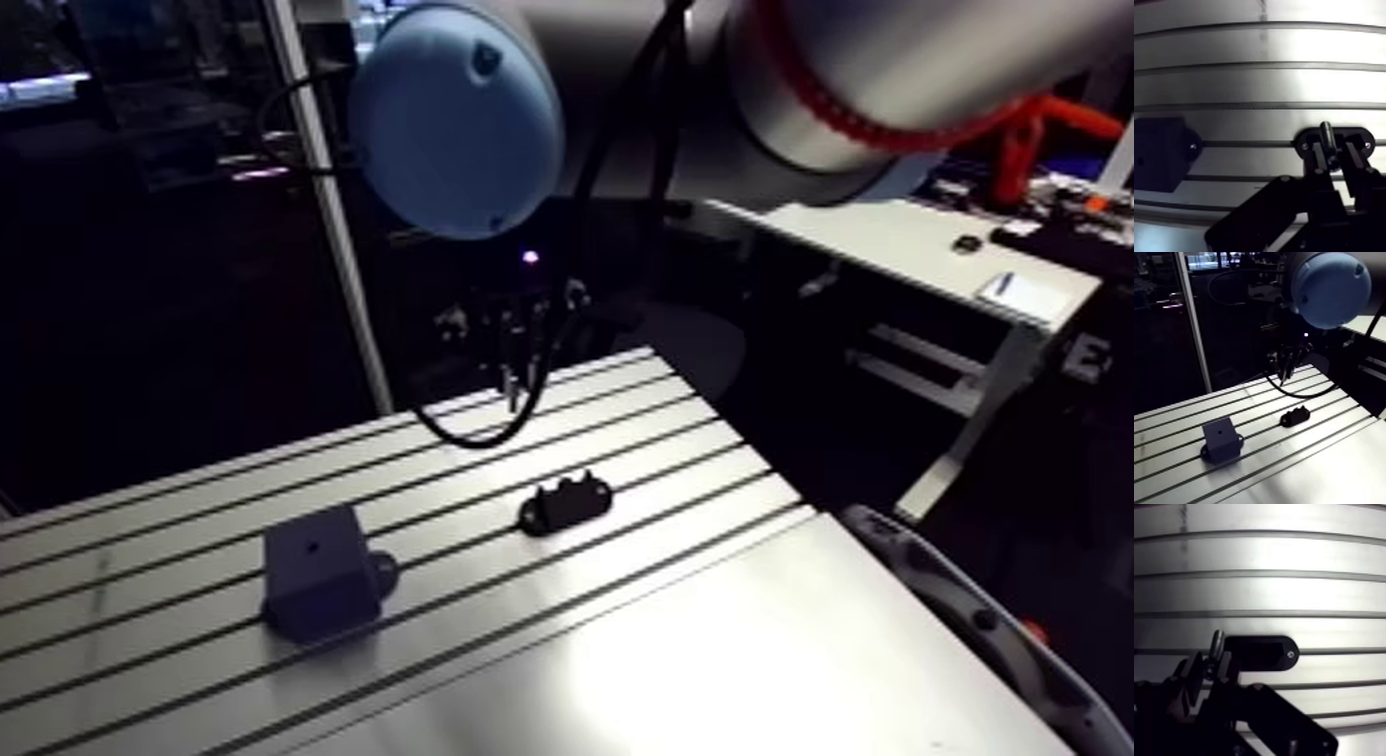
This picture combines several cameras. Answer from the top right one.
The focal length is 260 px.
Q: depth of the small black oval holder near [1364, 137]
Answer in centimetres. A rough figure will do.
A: 30cm
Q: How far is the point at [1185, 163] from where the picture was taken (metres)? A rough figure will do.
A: 0.33m
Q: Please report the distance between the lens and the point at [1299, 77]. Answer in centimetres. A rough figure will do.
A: 31cm
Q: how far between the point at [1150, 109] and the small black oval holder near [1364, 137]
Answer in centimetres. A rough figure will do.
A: 29cm
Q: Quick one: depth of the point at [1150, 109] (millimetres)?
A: 336mm
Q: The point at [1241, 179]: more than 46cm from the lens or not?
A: no
